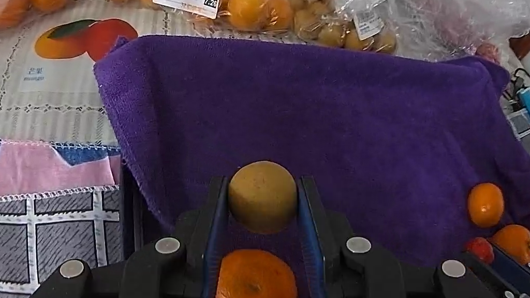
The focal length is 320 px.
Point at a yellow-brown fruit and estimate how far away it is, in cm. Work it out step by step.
Position in the image: (261, 195)
Opposite edges: (262, 161), (262, 234)
Size in the image = 234 - 161 = 73 px
True size ≈ 2.6 cm
Distance from the camera = focal length * true size / size in the image = 320 * 2.6 / 73 = 11.4 cm
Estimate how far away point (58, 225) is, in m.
0.134
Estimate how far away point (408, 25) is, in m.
0.265
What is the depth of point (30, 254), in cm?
12.0
